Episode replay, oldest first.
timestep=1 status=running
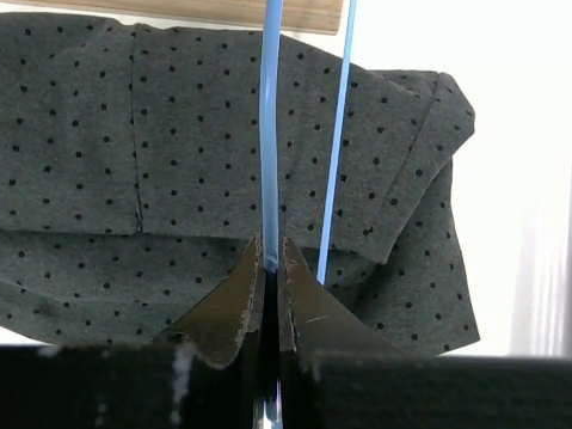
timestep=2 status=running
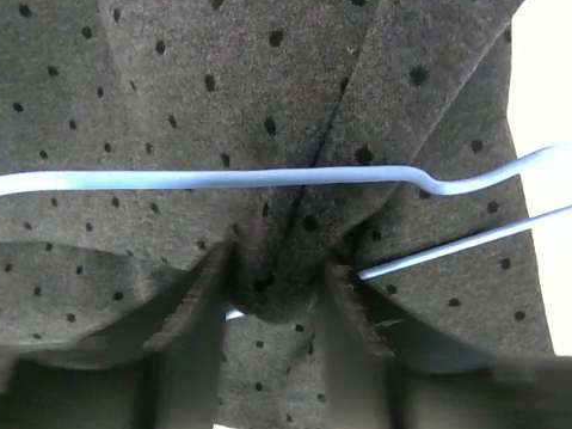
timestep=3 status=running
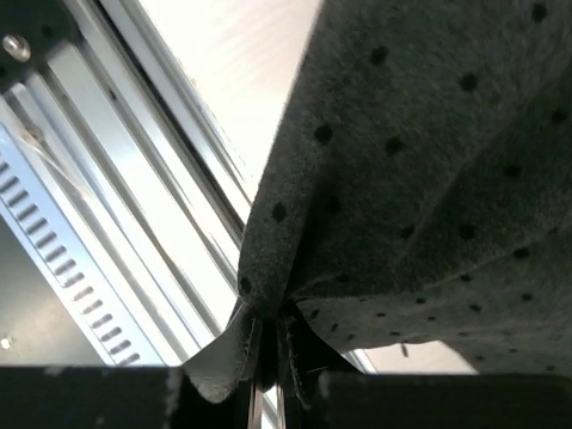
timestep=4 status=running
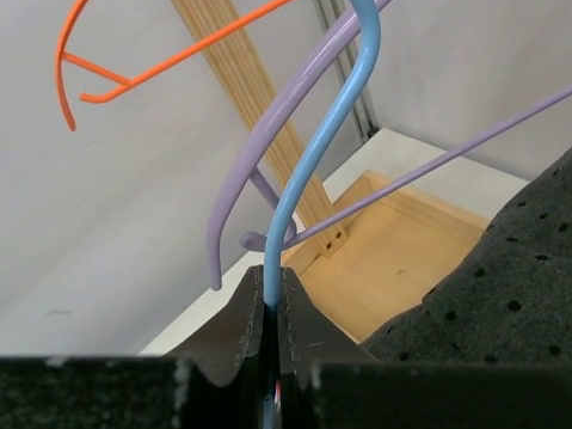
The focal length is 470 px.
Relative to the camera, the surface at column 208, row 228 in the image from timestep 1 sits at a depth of 34 cm.
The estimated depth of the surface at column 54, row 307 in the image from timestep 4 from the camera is 62 cm.
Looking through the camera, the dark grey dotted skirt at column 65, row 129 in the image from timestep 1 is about 32 cm away.
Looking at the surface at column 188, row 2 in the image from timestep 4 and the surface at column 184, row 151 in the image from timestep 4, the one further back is the surface at column 184, row 151 in the image from timestep 4.
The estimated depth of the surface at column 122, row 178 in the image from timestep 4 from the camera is 61 cm.
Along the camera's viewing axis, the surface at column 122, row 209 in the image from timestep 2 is 19 cm out.
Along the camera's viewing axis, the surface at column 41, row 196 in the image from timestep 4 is 55 cm out.
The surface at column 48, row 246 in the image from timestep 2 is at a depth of 22 cm.
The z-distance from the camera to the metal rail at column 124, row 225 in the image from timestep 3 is 30 cm.
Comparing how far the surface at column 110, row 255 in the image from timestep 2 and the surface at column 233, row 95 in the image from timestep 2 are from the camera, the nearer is the surface at column 233, row 95 in the image from timestep 2.
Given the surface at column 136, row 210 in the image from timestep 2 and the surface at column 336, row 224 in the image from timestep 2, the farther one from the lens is the surface at column 136, row 210 in the image from timestep 2.
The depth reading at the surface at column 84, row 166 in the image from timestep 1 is 32 cm.
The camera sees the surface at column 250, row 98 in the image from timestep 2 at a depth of 15 cm.
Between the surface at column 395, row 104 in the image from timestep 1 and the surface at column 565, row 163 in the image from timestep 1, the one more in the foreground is the surface at column 395, row 104 in the image from timestep 1.
